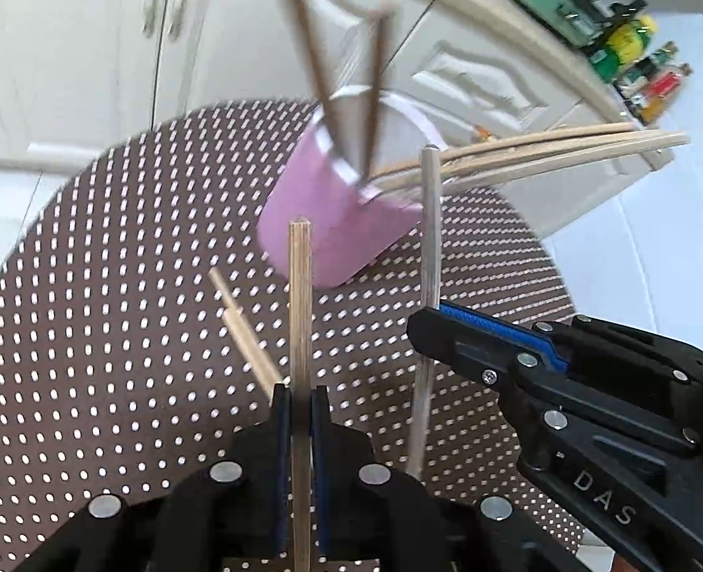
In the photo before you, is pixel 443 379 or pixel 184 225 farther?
pixel 443 379

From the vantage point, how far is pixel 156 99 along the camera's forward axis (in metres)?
0.641

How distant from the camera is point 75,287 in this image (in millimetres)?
188

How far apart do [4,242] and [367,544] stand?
3.532ft

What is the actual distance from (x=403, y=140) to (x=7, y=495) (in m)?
0.308

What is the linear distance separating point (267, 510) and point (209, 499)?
1.2 cm

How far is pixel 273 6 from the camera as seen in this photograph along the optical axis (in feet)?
1.619

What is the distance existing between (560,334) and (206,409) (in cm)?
18.2

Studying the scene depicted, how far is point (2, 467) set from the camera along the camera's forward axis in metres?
0.132

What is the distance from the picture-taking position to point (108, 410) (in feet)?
0.575

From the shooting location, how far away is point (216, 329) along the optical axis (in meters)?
0.220

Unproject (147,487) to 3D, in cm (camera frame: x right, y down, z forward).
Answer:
(-10.8, 11.0, 17.1)

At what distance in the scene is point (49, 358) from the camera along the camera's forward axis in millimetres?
169

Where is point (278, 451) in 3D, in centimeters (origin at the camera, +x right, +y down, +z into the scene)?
(-1.6, 3.9, 8.5)

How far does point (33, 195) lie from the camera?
0.758m

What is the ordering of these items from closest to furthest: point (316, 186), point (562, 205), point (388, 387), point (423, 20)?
point (316, 186) < point (388, 387) < point (423, 20) < point (562, 205)

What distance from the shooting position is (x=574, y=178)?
2.968 feet

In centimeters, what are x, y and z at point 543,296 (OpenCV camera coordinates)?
(20.4, 1.0, 38.0)

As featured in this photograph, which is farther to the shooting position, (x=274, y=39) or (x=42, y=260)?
(x=274, y=39)

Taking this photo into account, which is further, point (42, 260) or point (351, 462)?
point (42, 260)

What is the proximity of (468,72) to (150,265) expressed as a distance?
0.662 metres

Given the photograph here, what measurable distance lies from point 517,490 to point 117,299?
0.331 metres

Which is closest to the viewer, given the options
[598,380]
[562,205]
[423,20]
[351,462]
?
[351,462]
